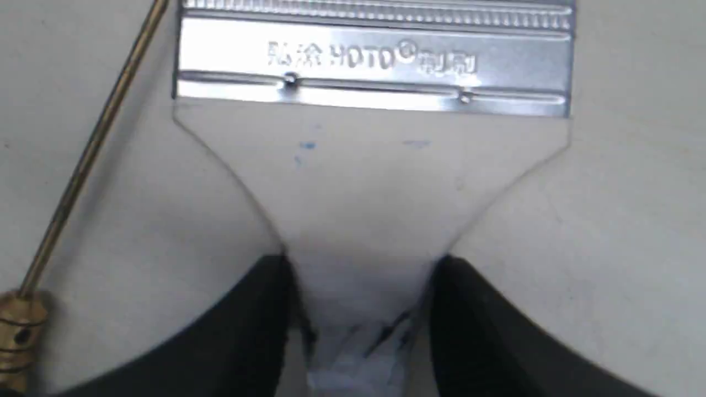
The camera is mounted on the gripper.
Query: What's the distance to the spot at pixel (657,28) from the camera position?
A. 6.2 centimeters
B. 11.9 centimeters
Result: B
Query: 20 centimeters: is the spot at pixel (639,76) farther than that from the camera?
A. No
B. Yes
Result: A
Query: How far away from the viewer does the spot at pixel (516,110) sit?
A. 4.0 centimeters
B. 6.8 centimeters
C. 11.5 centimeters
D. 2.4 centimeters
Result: C
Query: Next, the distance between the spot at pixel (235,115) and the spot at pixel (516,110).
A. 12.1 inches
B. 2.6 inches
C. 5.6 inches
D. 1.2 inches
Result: B
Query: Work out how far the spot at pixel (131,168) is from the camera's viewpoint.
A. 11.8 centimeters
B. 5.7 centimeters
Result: A
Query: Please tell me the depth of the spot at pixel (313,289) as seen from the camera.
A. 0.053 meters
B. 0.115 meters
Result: B
